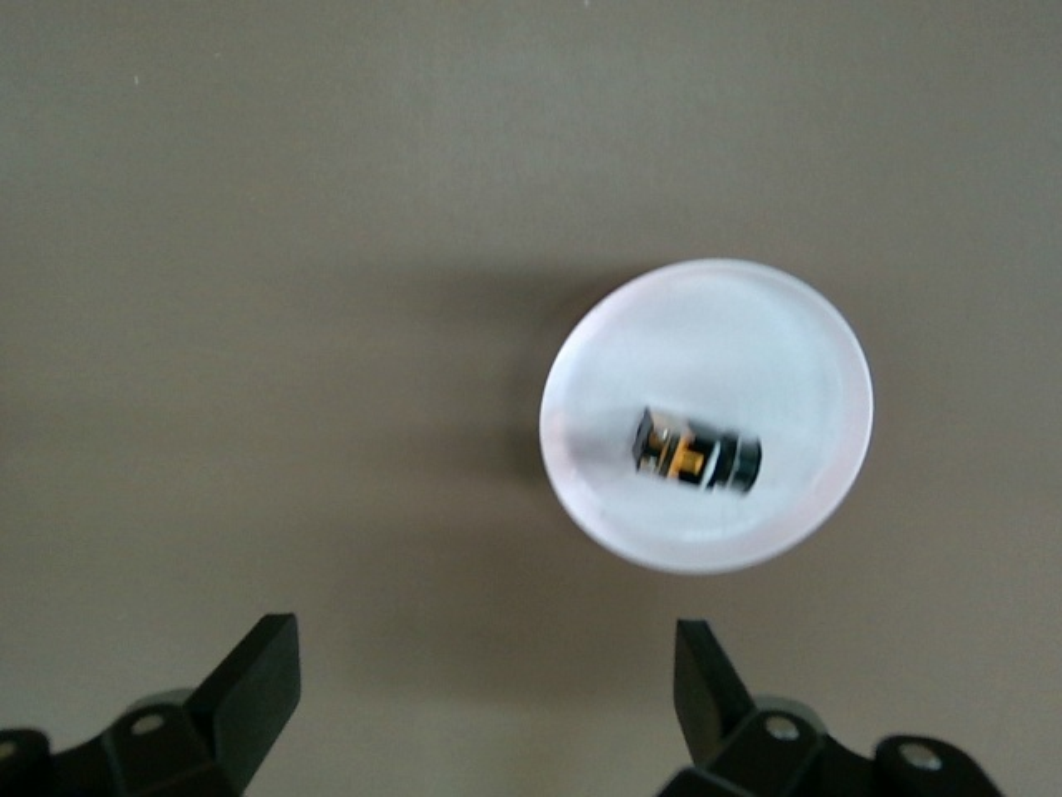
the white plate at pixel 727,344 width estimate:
18 centimeters
